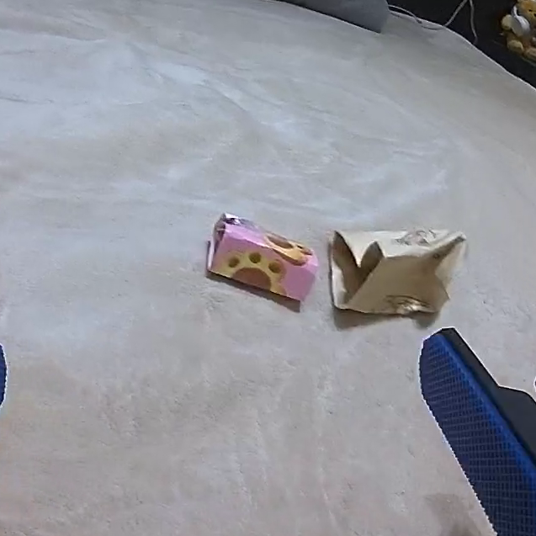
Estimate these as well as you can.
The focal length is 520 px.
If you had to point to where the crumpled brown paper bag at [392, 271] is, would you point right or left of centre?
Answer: right
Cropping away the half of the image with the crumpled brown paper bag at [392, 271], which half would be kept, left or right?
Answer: left
